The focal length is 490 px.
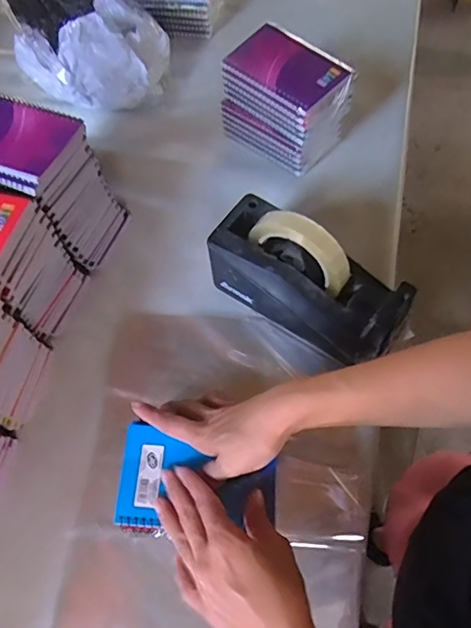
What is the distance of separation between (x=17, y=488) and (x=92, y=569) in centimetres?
10.6

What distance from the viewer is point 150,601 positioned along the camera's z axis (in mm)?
415

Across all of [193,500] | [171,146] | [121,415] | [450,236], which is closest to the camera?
[193,500]

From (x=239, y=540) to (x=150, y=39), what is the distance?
2.013 feet

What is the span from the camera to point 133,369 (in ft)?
1.685

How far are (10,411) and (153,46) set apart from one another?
19.61 inches

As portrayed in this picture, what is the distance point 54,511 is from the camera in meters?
0.454

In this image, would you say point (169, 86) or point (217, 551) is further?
point (169, 86)

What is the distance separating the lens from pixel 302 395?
1.161ft

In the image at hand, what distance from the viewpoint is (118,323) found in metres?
0.539

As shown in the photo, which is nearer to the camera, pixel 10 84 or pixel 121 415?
pixel 121 415

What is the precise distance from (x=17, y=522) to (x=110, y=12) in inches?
24.29

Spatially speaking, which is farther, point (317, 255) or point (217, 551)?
point (317, 255)

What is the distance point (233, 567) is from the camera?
1.076 feet

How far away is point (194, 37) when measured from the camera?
2.398 ft

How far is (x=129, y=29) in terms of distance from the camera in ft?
2.098

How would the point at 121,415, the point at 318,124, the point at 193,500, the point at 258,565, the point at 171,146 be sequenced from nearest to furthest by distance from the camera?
1. the point at 258,565
2. the point at 193,500
3. the point at 121,415
4. the point at 318,124
5. the point at 171,146

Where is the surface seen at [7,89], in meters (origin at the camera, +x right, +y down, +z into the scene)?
(-0.328, -0.323, 0.701)

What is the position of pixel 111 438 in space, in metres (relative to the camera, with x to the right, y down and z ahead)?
(-0.123, 0.123, 0.481)

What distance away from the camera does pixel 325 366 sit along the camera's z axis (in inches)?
20.35

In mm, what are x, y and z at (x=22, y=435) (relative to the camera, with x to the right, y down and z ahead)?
(-211, 121, 482)

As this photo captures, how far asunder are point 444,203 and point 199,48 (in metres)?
1.177

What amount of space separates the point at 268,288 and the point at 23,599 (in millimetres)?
355
